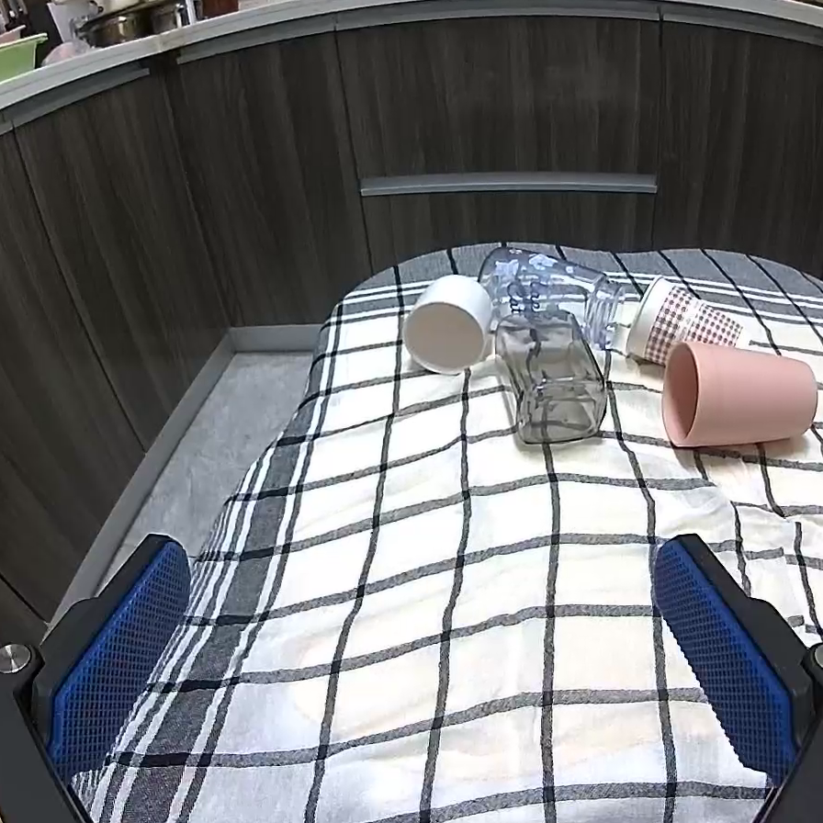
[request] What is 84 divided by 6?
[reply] It is 14
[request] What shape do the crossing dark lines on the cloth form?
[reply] The crossing lines form rough squares or rectangles.
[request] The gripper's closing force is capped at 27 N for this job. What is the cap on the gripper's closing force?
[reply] 27 N
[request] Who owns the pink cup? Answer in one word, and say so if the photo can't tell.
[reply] Unknown
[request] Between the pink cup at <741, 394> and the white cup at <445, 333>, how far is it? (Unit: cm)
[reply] 23.0 centimeters
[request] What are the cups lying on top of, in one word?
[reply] Cloth
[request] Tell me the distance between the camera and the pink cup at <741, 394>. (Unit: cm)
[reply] 33.3 centimeters
